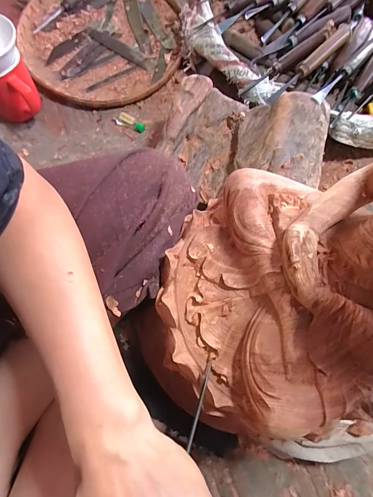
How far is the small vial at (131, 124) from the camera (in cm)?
49.5
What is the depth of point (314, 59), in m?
0.411
